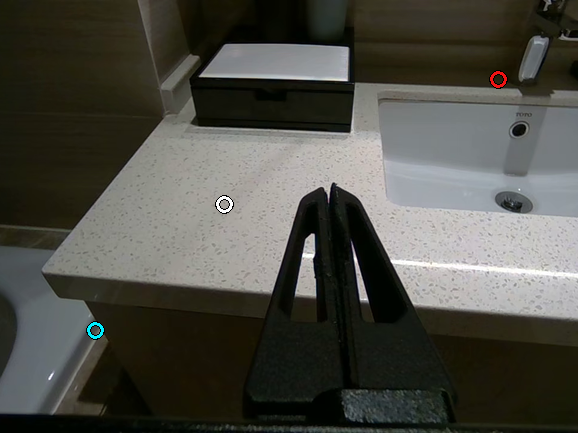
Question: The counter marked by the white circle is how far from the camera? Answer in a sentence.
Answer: From the viewpoint of this photo, the counter marked by the white circle is 42.6 cm away.

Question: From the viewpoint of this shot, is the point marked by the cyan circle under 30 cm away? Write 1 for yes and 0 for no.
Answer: 0

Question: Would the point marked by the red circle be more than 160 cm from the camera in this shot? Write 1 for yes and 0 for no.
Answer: 0

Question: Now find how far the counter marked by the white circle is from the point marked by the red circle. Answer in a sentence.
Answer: The distance separating the point marked by the red circle and the counter marked by the white circle is roughly 53.7 cm.

